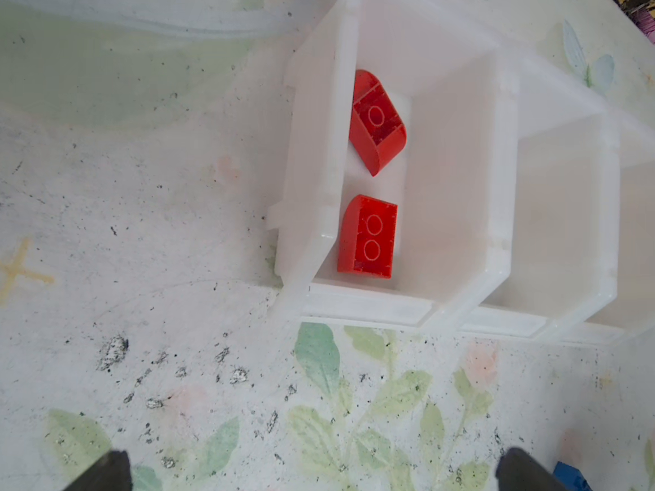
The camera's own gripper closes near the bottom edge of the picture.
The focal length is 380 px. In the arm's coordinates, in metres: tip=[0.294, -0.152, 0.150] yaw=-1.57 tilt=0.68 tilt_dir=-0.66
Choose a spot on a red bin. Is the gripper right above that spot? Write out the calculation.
Red bin: at (316, 177)
Spot straight below the gripper: (210, 362)
Gap right in the picture: about 0.035 m
Gap up in the picture: about 0.091 m
Picture right, in the arm's axes = (cos(yaw), sin(yaw)) = (cos(-1.57), sin(-1.57)) = (0.001, -1.000)
Picture up, in the arm's axes = (-sin(yaw), cos(yaw)) = (1.000, 0.001)
Move = gap right * picture right + gap up * picture up = 0.035 * (0.001, -1.000) + 0.091 * (1.000, 0.001) = (0.091, -0.035) m
Target = tip + move = (0.294, -0.152) + (0.091, -0.035) = (0.385, -0.187) m
Length of the move = sqrt(0.091^2 + (-0.035)^2) = 0.097 m
Lined up (within 0.02 m)? 0.097 >= 0.02, so no
